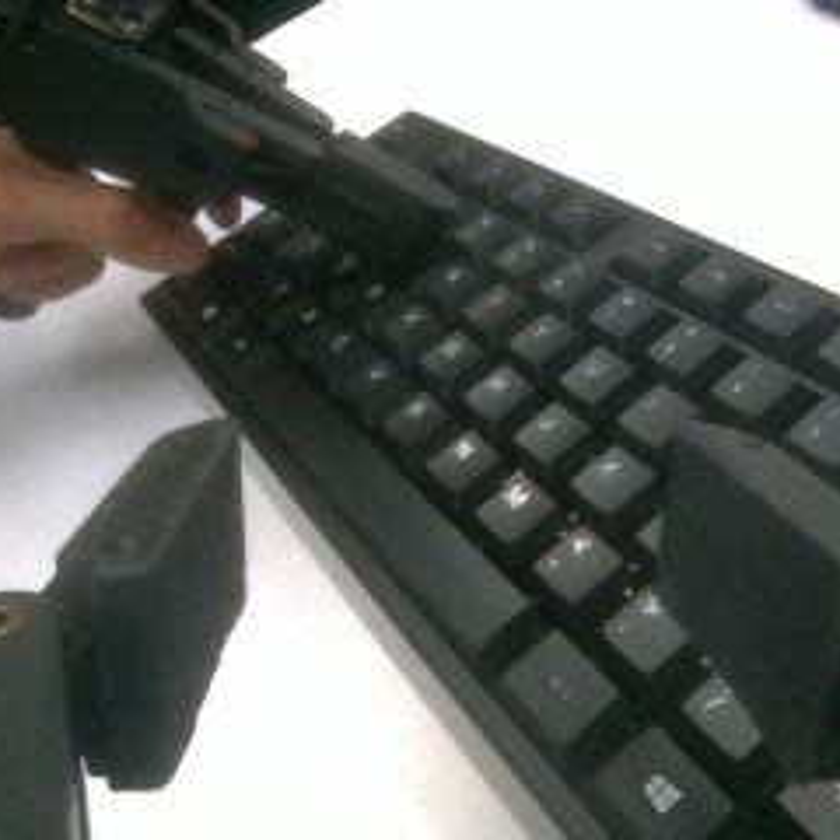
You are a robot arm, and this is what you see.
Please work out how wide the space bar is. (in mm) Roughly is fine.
18 millimeters
